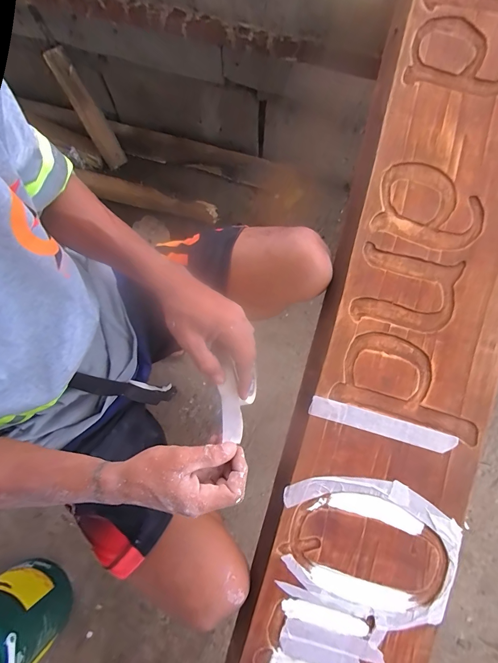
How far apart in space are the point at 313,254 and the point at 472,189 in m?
0.206

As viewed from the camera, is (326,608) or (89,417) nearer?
(326,608)

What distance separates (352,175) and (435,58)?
0.465m

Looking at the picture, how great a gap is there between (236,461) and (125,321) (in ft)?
0.881

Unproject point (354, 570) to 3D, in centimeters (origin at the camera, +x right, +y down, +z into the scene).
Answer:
(13.0, 29.4, 39.7)

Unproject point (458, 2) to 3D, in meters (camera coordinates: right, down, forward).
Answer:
(0.255, -0.401, 0.394)

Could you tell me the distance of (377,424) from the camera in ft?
1.306

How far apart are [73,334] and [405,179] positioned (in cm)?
43.6

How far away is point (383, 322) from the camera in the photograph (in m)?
0.400

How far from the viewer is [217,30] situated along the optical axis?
53.6cm

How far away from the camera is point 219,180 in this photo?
2.935ft

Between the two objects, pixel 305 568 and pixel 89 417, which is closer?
pixel 305 568

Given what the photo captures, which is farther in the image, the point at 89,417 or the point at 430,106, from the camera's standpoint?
the point at 89,417

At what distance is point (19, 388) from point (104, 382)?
99mm

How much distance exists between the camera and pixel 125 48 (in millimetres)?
700

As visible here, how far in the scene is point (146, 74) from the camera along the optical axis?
30.22 inches

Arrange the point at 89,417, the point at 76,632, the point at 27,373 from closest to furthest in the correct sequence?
the point at 27,373 < the point at 89,417 < the point at 76,632

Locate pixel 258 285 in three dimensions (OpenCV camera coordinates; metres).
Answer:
(0.012, -0.059, 0.417)

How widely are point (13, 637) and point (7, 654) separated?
20 millimetres

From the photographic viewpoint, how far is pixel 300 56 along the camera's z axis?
0.539 m

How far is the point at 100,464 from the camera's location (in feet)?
1.133

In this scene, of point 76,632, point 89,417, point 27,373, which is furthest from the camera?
point 76,632

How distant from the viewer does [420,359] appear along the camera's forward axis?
396 millimetres
